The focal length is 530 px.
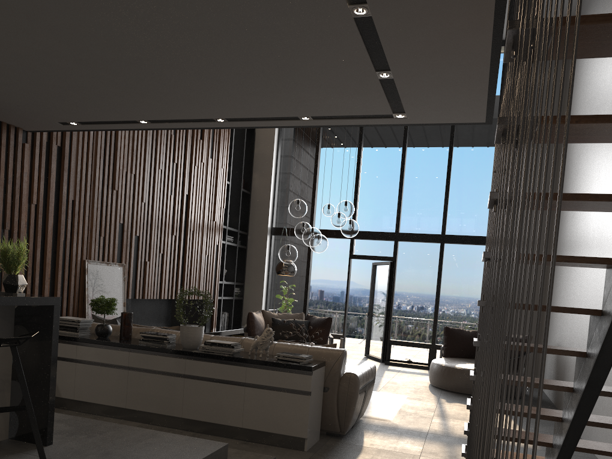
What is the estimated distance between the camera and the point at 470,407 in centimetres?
320

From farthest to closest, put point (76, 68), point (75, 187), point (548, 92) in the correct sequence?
point (75, 187)
point (76, 68)
point (548, 92)

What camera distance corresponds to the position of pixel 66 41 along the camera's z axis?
3279 millimetres

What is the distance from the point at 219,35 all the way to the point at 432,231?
25.0 ft

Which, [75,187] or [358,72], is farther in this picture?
[75,187]

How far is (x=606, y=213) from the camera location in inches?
212

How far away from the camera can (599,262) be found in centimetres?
225

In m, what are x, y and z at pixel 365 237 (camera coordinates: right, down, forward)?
(1.15, 0.17, 10.29)

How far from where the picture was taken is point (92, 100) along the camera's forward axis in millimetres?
4305

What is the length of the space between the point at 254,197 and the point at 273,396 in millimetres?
7080

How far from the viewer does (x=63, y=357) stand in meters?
4.83

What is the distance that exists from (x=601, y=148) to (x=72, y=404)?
612 centimetres

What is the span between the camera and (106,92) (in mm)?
4088

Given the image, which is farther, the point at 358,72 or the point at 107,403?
the point at 107,403

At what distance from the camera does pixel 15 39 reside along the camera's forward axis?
10.9 feet

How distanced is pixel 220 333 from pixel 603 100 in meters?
6.47

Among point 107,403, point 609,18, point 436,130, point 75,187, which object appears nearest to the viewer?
point 609,18

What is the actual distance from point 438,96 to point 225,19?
1.50m

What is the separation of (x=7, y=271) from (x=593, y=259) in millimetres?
3062

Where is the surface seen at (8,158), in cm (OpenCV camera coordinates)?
(-282, -66, 516)

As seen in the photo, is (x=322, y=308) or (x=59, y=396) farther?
(x=322, y=308)

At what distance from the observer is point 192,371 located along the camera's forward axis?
4.41 meters

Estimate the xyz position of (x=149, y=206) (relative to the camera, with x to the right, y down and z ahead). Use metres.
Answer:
(-2.13, -0.30, 7.32)
